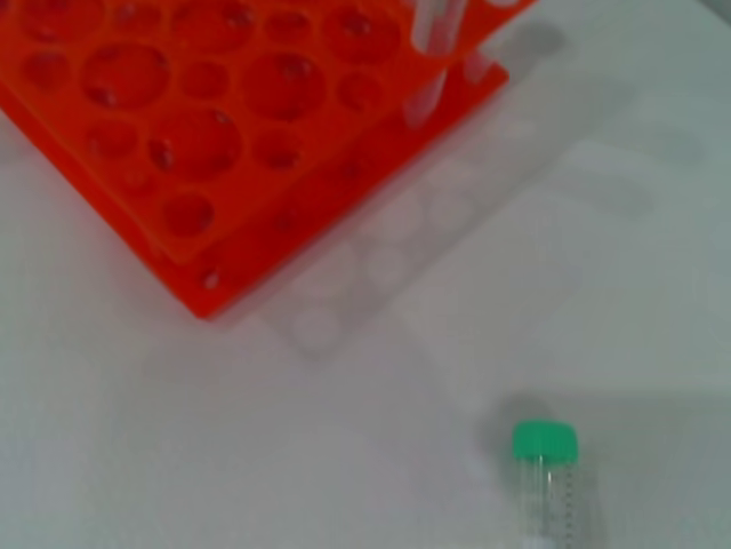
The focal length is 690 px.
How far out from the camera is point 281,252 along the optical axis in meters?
0.240

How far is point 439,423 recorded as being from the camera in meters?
0.227

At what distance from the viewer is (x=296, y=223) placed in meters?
0.244

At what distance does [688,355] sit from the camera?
246 millimetres

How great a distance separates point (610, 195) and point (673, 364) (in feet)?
0.228

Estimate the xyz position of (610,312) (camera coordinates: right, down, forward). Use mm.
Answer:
(85, 13, 251)

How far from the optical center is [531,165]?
274 millimetres

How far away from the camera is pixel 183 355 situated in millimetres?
229

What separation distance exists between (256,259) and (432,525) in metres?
0.104

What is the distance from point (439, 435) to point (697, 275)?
0.386 ft

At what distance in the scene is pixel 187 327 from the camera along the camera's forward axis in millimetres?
233

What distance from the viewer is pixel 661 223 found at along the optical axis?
269 millimetres

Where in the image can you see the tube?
(547,463)

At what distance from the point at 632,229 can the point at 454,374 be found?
0.093 meters

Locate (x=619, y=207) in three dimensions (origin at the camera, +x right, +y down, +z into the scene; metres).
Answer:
(0.095, -0.027, 0.270)
